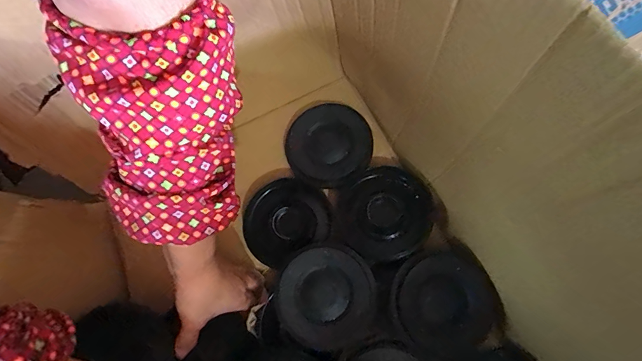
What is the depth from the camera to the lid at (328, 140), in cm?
52.9
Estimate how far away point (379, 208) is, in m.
0.478
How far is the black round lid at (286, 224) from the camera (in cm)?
50.9
